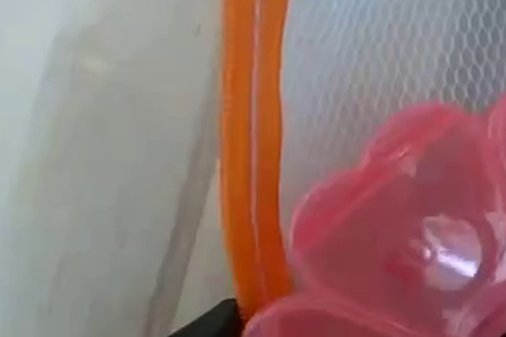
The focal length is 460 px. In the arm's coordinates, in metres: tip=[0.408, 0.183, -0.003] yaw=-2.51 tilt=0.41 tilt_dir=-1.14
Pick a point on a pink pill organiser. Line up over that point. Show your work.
Pink pill organiser: at (431, 276)
Where the gripper would land: (351, 314)
Offset right in the image ≈ 0.010 m
Offset up in the image ≈ 0.010 m
Image right, in the arm's axes = (cos(yaw), sin(yaw)) = (cos(-2.51), sin(-2.51)) = (-0.807, -0.590)
Image up, in the arm's axes = (-sin(yaw), cos(yaw)) = (0.590, -0.807)
Move = offset right × image right + offset up × image up = 0.010 × (-0.807, -0.590) + 0.010 × (0.590, -0.807) = (-0.002, -0.014) m
Goal = tip + move = (0.408, 0.183) + (-0.002, -0.014) = (0.406, 0.169) m
Distance to move = √((-0.002)² + (-0.014)²) = 0.014 m
Already lined up (within 0.02 m)? 0.014 < 0.02, so yes
